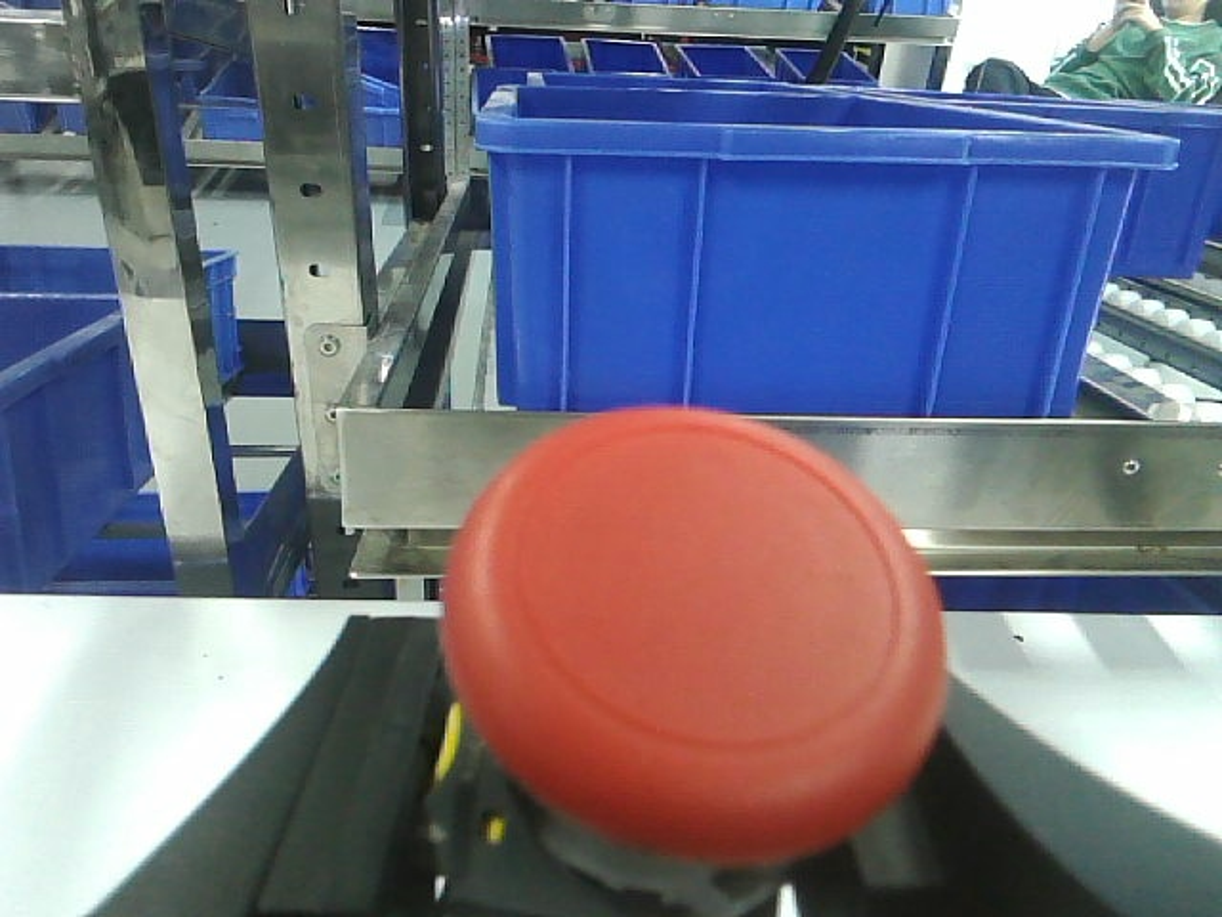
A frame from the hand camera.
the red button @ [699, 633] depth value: 7.8 centimetres
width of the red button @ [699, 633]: 4.4 centimetres
